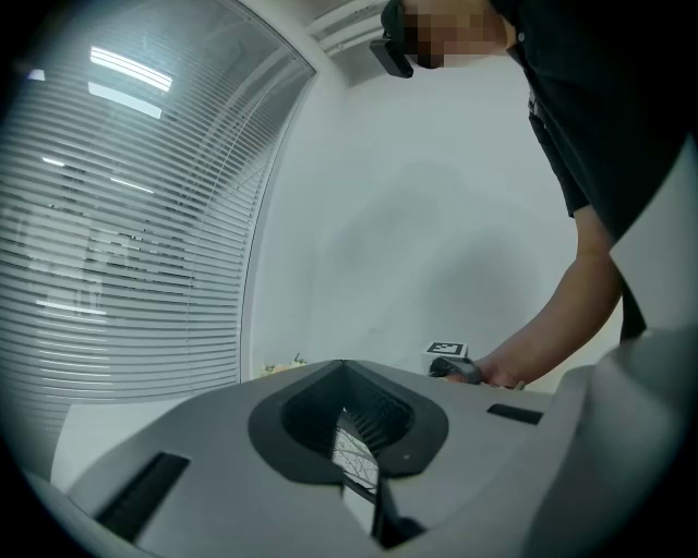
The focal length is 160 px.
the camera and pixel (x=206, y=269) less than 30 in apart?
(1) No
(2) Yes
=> 2
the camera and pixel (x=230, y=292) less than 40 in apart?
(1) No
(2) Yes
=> 2
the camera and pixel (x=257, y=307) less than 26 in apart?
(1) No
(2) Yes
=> 2
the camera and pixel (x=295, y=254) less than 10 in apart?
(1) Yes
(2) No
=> 2
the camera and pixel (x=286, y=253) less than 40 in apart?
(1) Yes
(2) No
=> 1
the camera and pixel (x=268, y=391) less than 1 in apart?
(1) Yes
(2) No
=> 2
